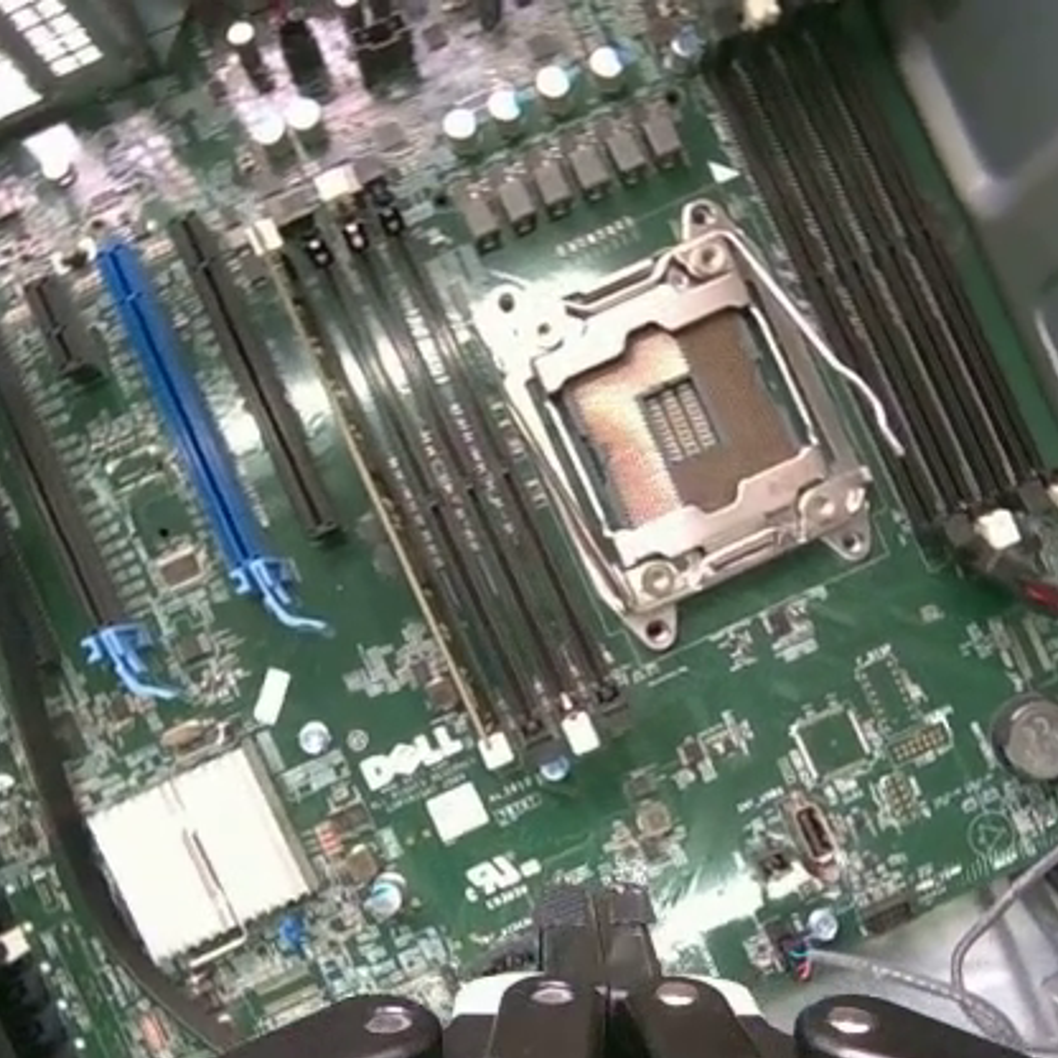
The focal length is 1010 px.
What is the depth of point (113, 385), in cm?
26.3
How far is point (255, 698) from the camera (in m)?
0.262
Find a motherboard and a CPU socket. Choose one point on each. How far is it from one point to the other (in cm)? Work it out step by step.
Motherboard: at (469, 418), depth ≈ 25.8 cm
CPU socket: at (672, 400), depth ≈ 26.0 cm
Difference in the image plane ≈ 5.3 cm
Depth difference = 26.0 - 25.8 = 0.2 cm
Distance = √(difference in the image plane² + depth difference²) = √(5.3² + 0.2²) = 5.3 cm
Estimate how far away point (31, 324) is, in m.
0.263
